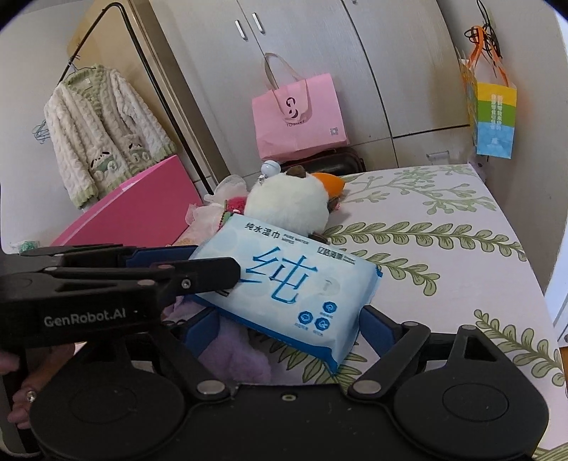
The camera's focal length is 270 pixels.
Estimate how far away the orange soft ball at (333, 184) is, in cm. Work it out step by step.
Actual span: about 3.1 cm
Opposite edges: (324, 172), (340, 194)
Span in the image = sqrt((340 - 324)^2 + (194 - 172)^2) = 27 px
Distance from the camera = focal length * actual span / span in the image = 270 * 3.1 / 27 = 31.0 cm
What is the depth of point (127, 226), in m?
0.307
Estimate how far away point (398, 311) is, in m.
0.151
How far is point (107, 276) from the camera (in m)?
0.091
